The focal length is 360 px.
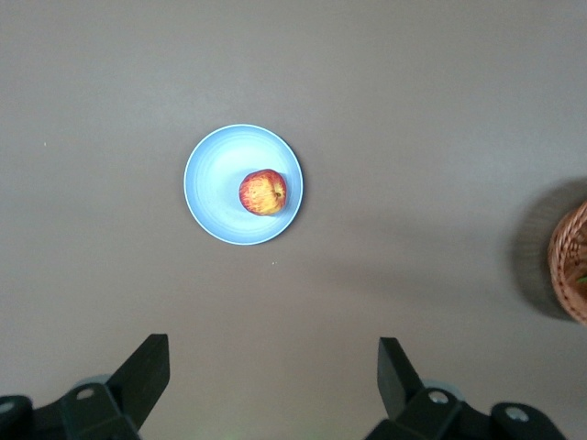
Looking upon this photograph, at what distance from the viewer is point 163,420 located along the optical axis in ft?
2.288

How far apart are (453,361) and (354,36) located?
58.8cm

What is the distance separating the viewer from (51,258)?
2.158 feet

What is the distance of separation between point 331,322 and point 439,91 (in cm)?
43.3

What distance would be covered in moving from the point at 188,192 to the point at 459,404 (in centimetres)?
55.8

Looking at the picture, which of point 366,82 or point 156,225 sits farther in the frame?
point 156,225

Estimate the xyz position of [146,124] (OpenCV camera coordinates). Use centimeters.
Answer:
(-25.8, -17.1, 60.8)

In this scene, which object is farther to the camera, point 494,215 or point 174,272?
point 174,272

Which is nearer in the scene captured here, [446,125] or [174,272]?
[446,125]

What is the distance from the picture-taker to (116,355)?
2.234 ft

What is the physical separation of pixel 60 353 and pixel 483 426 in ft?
2.642

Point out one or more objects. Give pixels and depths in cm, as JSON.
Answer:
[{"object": "blue plate", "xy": [215, 173], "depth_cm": 60.7}, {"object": "apple", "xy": [264, 192], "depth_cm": 54.0}]

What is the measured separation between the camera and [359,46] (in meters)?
0.567

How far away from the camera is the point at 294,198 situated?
1.937ft

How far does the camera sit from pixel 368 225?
61.1cm

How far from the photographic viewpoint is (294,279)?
24.98 inches

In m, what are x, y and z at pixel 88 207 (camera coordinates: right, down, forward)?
(-0.375, -0.029, 0.638)

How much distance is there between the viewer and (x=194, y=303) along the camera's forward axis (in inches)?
25.75
